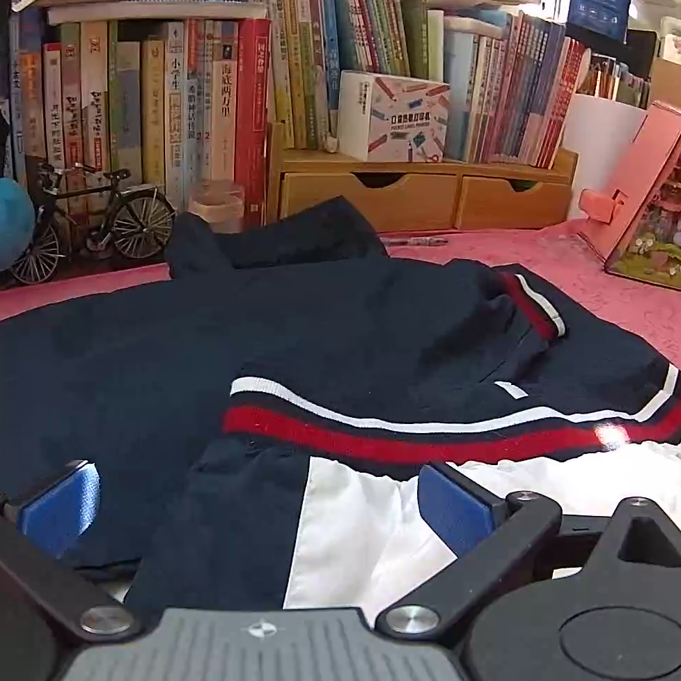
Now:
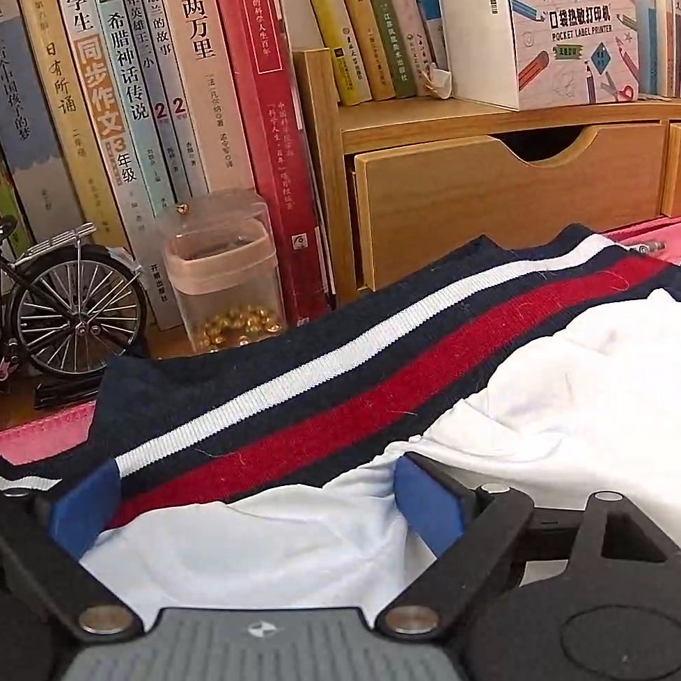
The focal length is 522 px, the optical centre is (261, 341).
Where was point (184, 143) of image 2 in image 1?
[204, 154]
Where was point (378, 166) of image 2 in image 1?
[295, 179]
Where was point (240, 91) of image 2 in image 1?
[238, 135]
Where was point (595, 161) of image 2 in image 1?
[407, 192]
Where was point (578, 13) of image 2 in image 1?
[409, 116]
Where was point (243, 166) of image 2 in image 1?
[230, 169]
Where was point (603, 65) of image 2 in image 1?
[420, 143]
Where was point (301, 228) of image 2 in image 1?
[256, 202]
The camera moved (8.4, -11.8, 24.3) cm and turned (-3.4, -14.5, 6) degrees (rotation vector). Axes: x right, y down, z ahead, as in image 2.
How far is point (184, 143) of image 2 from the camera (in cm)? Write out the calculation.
Same point in image 1: (204, 154)
Lens distortion: too large to triangulate
Estimated depth ≈ 22.7 cm
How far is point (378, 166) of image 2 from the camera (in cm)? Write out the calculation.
Same point in image 1: (295, 179)
Lens distortion: too large to triangulate
Estimated depth ≈ 21.5 cm
